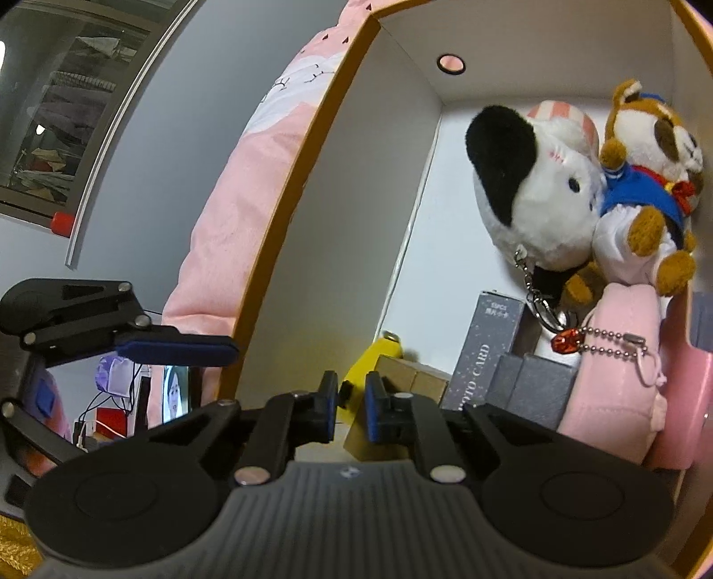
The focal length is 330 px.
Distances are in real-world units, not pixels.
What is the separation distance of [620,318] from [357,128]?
162mm

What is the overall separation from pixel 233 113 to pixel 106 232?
1.805ft

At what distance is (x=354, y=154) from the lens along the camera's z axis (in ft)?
0.569

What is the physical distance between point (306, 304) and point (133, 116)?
100.7 cm

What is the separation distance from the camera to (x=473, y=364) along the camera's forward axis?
128mm

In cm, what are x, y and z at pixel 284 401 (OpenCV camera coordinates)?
(-2.0, 2.8, 8.5)

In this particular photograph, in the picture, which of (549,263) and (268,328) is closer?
(549,263)

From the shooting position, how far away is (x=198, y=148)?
0.852 m

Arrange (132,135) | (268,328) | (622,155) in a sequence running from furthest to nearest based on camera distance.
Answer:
(132,135), (268,328), (622,155)

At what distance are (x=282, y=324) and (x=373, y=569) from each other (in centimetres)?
14.0

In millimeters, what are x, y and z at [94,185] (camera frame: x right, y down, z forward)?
(-809, -344, 711)

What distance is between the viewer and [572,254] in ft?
0.383

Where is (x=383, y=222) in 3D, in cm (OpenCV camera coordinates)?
(1.6, -4.8, 20.4)

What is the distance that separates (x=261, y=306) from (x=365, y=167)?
0.100 metres

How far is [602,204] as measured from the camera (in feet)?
0.363

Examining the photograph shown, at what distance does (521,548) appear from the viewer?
1.34 inches

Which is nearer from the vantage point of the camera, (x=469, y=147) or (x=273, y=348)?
(x=469, y=147)

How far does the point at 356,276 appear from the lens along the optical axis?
7.74 inches

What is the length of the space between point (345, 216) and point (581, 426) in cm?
15.4

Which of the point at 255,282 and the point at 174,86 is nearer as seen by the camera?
the point at 255,282

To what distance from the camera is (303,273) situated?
0.554 feet

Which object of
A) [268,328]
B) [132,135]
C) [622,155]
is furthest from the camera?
[132,135]

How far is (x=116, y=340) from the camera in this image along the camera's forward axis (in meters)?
0.108
